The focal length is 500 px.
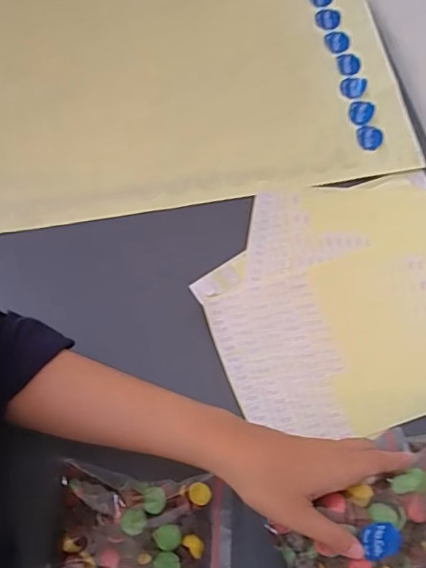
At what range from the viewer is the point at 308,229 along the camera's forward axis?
52.8 cm

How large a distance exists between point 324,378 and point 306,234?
14.6 cm

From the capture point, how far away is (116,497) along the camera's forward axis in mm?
364

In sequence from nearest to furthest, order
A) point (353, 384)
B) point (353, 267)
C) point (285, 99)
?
point (353, 384) < point (353, 267) < point (285, 99)

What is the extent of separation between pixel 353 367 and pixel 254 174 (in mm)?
217

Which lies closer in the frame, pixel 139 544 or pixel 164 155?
pixel 139 544

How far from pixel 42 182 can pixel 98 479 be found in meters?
0.298

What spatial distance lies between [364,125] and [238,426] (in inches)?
15.29

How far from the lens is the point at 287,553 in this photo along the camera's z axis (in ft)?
1.100

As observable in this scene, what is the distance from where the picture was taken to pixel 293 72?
0.604m

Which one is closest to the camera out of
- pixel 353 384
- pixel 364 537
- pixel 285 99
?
pixel 364 537

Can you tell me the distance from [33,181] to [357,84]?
363mm

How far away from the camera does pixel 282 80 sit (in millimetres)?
596

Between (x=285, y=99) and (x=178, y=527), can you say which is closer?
(x=178, y=527)

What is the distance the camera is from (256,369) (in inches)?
18.15

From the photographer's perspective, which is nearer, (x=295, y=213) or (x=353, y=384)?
(x=353, y=384)

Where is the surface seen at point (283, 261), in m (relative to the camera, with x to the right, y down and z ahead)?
(0.064, -0.016, 0.509)

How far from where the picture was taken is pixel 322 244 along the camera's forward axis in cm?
52.4

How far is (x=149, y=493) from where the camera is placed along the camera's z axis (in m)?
0.370

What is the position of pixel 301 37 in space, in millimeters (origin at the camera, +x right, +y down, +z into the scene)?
(91, -266, 629)

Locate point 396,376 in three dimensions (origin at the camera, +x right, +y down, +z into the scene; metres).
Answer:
(0.164, 0.090, 0.480)

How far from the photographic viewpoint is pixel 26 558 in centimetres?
34.4

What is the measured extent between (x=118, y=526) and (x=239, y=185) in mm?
347
